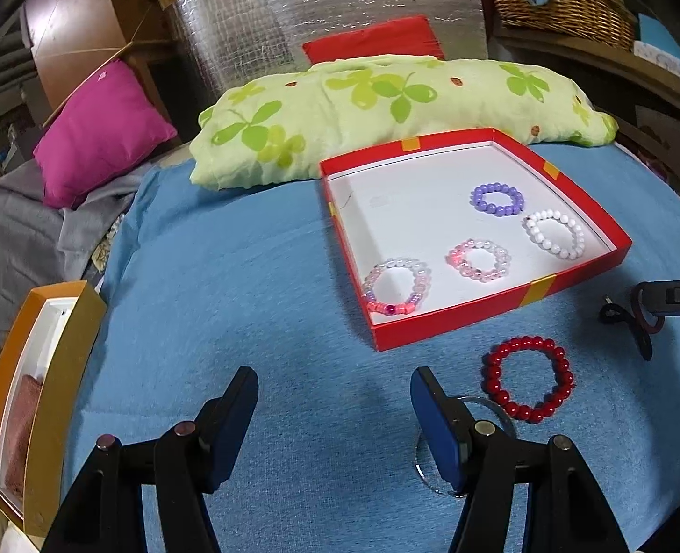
Question: Which is closer to where the photo was taken from, the red clasp located at (393, 309) or the shallow red box located at (457, 313)?
Answer: The shallow red box.

Question: How much deeper does point (367, 186) sit in the image than point (341, 255)? Roughly is fine. Spell it out.
Answer: Seven centimetres.

Question: Depth check: which is nearer the camera, point (568, 397) or the green clover pillow located at (379, 104)?
Answer: Point (568, 397).

Question: Give me the range from the camera to point (231, 203). Roughly is fine. Spell it out.
Answer: Forty-one centimetres.

Question: Tell me which of point (405, 535) and point (275, 153) sits nearer to the lens.
Answer: Point (405, 535).

Question: Can you tell how far point (559, 341) is from the camera? Roughly is fine. Spell it out.
Answer: Sixteen centimetres.

Question: The shallow red box located at (457, 313) and the red clasp located at (393, 309): distance? Roughly is fine. Spell it out.
Answer: Five centimetres.

